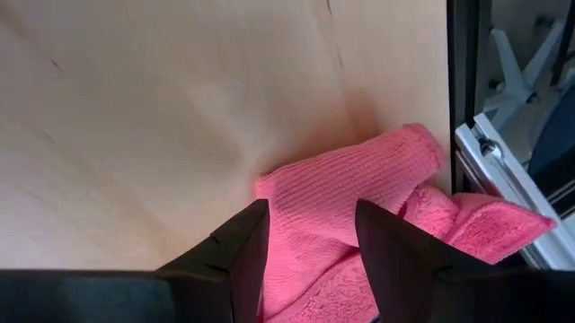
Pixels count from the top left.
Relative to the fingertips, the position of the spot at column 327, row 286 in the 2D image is lower.
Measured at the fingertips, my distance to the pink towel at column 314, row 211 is 0.7 cm.
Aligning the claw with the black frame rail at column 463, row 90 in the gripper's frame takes 7.5 cm right and 4.1 cm up.
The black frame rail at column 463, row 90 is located 9.8 cm from the end effector's fingertips.
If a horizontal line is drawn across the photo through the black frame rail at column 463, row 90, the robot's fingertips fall below it.
